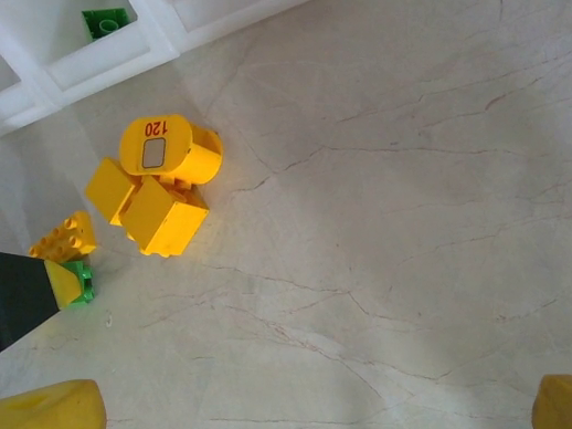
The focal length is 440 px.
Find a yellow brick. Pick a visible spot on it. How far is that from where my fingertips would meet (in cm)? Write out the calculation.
Where the fingertips would meet: at (317, 401), depth: about 9.3 cm
Yellow brick: at (162, 219), depth: about 26.5 cm
Forward = object depth - fingertip depth = 26.5 - 9.3 = 17.2 cm
Right of the fingertips: about -9.2 cm
Down from the fingertips: about -4.7 cm
Straight-line distance = sqrt(forward^2 + right^2 + down^2) = sqrt(17.2^2 + (-9.2)^2 + (-4.7)^2) = 20.1 cm
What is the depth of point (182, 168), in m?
0.268
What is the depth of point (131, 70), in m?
0.294
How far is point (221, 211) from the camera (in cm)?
28.5
